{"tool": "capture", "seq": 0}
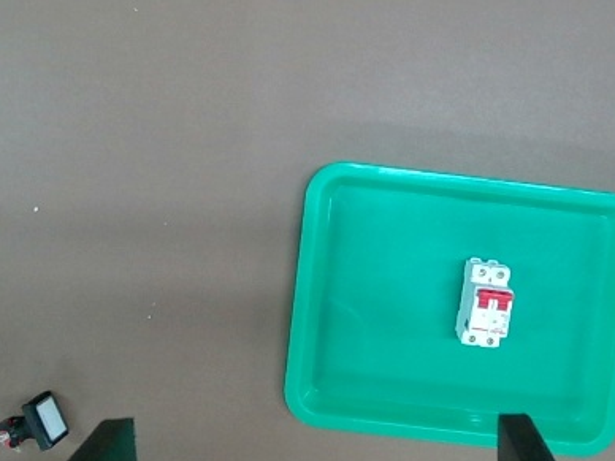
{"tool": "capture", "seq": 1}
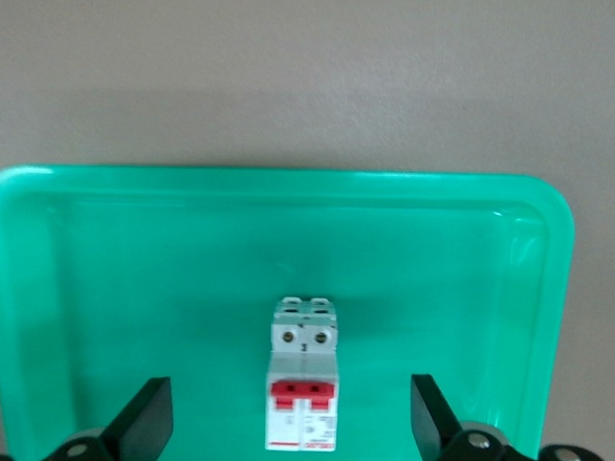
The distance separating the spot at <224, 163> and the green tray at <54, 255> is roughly 121 millimeters.
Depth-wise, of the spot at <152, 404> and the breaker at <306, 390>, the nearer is the spot at <152, 404>.
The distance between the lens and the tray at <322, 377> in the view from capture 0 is 642 millimeters.
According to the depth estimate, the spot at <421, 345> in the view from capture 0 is 628 millimeters from the camera.
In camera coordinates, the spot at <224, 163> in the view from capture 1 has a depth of 243 millimeters.
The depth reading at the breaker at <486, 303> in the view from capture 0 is 550 millimeters.
